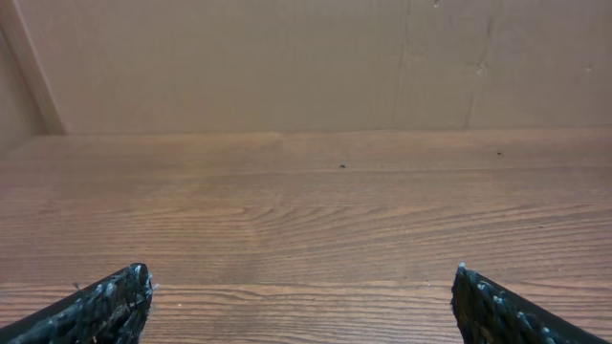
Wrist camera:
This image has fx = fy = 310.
Q1. What's the z-distance of the spot at (542, 298) from the camera, in metres?
A1. 0.279

Q2. Can you measure the spot at (589, 260) to the spot at (267, 269), in metres?
A2. 0.331

Q3. Give the range difference of the spot at (157, 131) relative to the spot at (267, 269). (Unit: metres)
A3. 0.321

Q4. what is distance between the spot at (157, 131) and the spot at (142, 223)
(Unit: metres)
A4. 0.308

Q5. Which is the far one, the spot at (191, 284) or the spot at (142, 223)?
A5. spot at (142, 223)

Q6. How far is the spot at (191, 284) located from the spot at (542, 298), in metres?
A6. 0.328

Q7. what is distance of the spot at (313, 265) to the camera
(Unit: metres)
A7. 0.321

